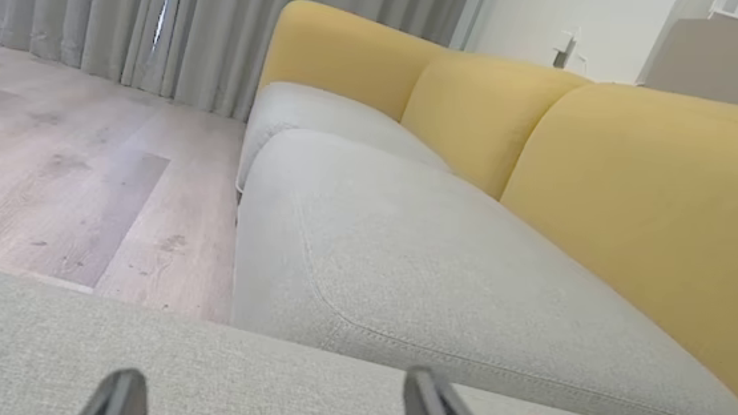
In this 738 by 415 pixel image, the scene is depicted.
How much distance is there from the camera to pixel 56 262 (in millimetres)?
1233

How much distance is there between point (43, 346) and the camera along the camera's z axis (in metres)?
0.300

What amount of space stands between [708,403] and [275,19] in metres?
3.223

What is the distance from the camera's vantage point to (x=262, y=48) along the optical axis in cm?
361.3

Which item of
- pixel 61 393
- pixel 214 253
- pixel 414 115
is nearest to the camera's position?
pixel 61 393

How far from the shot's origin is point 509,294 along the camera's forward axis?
0.755 m

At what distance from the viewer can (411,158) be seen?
5.183ft

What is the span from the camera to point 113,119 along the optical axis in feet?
8.620

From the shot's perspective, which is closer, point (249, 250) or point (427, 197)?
point (249, 250)

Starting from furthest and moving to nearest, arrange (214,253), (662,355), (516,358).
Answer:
(214,253), (662,355), (516,358)

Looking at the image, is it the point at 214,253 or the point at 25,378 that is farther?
the point at 214,253

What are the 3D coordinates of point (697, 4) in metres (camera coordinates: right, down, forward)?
(0.841, -0.511, 1.935)

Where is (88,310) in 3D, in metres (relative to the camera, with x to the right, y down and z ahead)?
(-0.165, 0.058, 0.362)

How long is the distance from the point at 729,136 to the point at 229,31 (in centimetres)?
289.1

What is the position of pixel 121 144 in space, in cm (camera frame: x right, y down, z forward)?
(-87.7, -23.0, 230.0)

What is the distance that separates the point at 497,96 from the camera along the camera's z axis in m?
1.981

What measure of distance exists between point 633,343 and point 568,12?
6.440 ft

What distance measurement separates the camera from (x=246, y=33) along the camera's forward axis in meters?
3.587

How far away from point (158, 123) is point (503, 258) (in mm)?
2257

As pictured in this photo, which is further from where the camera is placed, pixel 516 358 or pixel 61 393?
pixel 516 358

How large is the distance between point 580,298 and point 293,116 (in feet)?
3.805

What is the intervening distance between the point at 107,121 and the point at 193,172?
54.5cm

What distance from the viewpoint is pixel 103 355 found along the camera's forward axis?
0.312 meters
